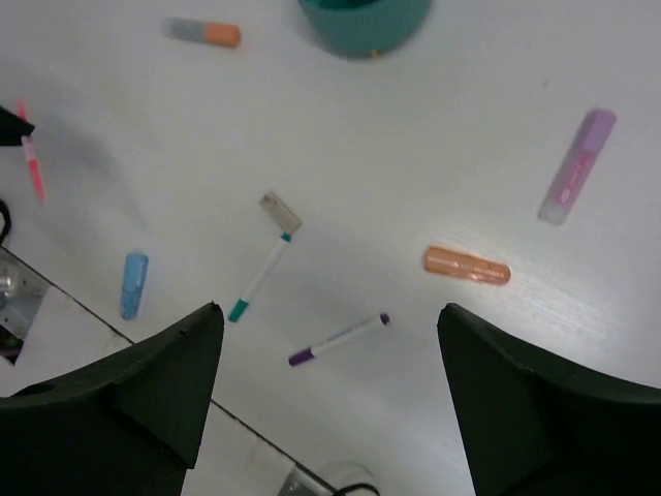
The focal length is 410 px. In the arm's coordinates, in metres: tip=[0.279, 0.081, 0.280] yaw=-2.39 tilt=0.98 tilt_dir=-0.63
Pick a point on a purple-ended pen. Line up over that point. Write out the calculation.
Purple-ended pen: pixel (382, 319)
Going straight down, the gripper lands at: (409, 299)
Gap right in the picture ≈ -0.029 m
Gap up in the picture ≈ -0.021 m
Picture right, in the arm's axes = (cos(yaw), sin(yaw)) = (cos(-2.39), sin(-2.39)) = (-0.731, -0.683)
Picture up, in the arm's axes = (-sin(yaw), cos(yaw)) = (0.683, -0.731)
Move = gap right × picture right + gap up × picture up = -0.029 × (-0.731, -0.683) + (-0.021) × (0.683, -0.731) = (0.007, 0.035) m
Goal = tip + move = (0.279, 0.081) + (0.007, 0.035) = (0.286, 0.116) m
Length of the move = √(0.007² + 0.035²) = 0.036 m
Lined up to begin with (within 0.02 m)? 0.036 ≥ 0.02, so no
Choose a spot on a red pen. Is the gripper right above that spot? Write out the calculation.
Red pen: pixel (28, 144)
Going straight down, the gripper lands at: (409, 299)
Gap right in the picture ≈ -0.350 m
Gap up in the picture ≈ 0.156 m
Picture right, in the arm's axes = (cos(yaw), sin(yaw)) = (cos(-2.39), sin(-2.39)) = (-0.731, -0.683)
Picture up, in the arm's axes = (-sin(yaw), cos(yaw)) = (0.683, -0.731)
Move = gap right × picture right + gap up × picture up = -0.350 × (-0.731, -0.683) + 0.156 × (0.683, -0.731) = (0.362, 0.125) m
Goal = tip + move = (0.279, 0.081) + (0.362, 0.125) = (0.641, 0.206) m
Length of the move = √(0.362² + 0.125²) = 0.383 m
Lined up (within 0.02 m)? 0.383 ≥ 0.02, so no
